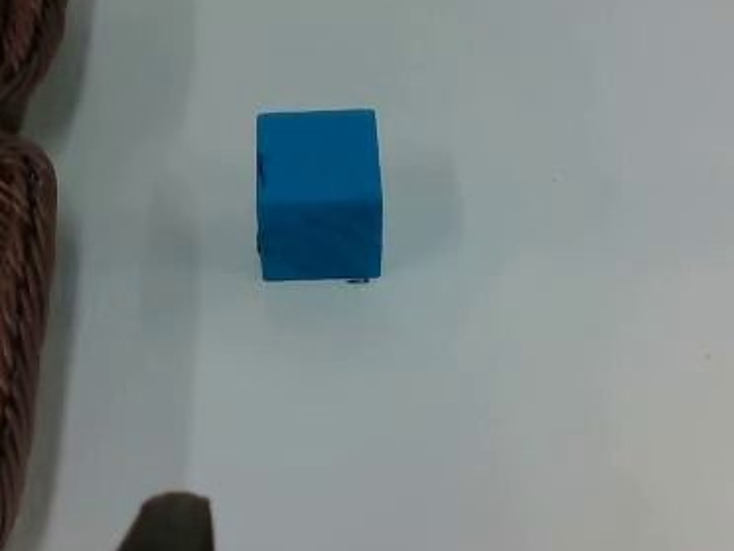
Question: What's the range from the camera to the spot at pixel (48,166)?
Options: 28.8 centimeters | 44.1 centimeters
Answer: 44.1 centimeters

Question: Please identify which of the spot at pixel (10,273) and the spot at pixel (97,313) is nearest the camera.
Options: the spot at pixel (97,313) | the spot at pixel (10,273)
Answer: the spot at pixel (10,273)

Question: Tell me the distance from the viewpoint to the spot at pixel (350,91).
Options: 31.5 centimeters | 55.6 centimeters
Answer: 55.6 centimeters

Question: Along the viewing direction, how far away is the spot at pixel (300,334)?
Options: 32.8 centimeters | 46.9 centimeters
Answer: 46.9 centimeters

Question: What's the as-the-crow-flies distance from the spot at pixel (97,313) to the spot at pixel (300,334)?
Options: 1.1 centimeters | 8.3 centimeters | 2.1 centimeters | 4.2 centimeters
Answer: 8.3 centimeters

